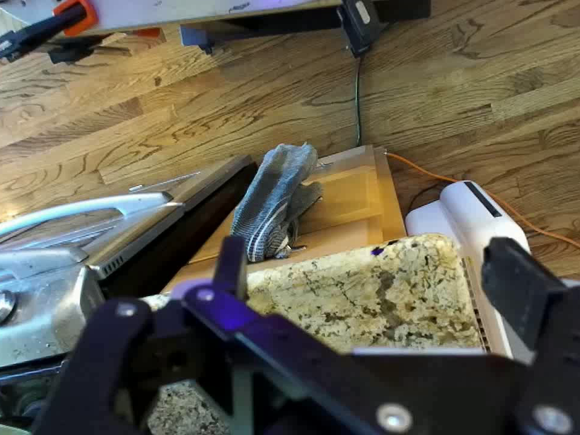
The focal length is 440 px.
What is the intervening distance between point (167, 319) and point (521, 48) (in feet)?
4.67

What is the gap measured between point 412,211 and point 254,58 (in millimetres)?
680

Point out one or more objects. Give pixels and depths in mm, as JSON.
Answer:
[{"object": "white appliance", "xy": [483, 210], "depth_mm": 1053}, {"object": "granite counter", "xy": [367, 296], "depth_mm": 479}, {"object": "hanging towel", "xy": [277, 199], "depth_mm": 702}]

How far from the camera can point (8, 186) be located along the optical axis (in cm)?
164.3

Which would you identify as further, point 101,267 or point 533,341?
point 101,267

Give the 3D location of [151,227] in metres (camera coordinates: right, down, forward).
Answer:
(-0.241, 0.017, 0.772)

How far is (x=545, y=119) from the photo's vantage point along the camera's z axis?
1307 millimetres

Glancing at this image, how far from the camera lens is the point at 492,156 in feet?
4.48

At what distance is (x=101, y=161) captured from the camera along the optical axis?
5.088 ft

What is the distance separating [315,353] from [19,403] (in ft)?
2.17

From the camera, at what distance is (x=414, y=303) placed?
473 mm

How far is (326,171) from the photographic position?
1.14m

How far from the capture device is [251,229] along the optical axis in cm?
62.2

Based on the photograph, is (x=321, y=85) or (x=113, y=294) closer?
(x=113, y=294)

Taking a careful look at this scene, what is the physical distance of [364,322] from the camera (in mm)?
489

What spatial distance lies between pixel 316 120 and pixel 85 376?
1358 mm

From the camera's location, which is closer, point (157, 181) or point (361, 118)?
point (361, 118)

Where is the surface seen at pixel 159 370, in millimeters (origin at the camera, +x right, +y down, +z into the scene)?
(-33, 39, 113)
